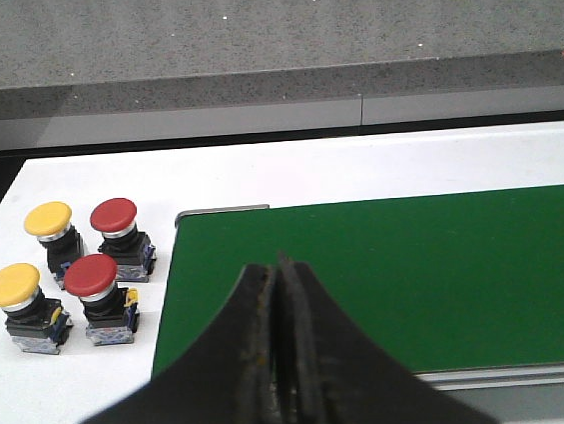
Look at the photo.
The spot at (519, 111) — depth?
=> It's roughly 0.578 m from the lens.
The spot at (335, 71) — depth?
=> It's roughly 0.524 m from the lens.
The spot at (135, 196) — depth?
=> It's roughly 0.536 m from the lens.
